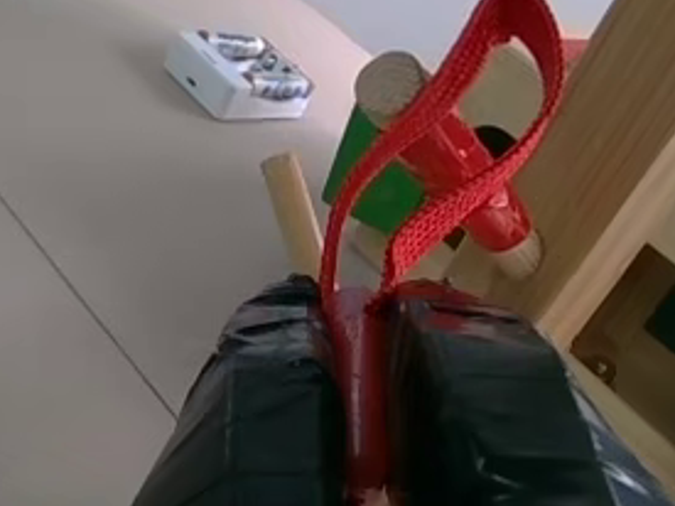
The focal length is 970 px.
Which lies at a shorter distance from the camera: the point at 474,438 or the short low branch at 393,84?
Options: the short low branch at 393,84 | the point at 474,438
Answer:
the point at 474,438
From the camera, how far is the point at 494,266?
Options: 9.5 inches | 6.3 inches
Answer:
6.3 inches
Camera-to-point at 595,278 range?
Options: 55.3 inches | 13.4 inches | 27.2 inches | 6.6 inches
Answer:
6.6 inches
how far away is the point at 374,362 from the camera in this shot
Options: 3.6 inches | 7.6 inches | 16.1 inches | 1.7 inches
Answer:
3.6 inches
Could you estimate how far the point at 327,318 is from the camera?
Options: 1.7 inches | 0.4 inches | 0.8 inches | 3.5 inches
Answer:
3.5 inches
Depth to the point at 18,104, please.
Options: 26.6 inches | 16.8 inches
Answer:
16.8 inches
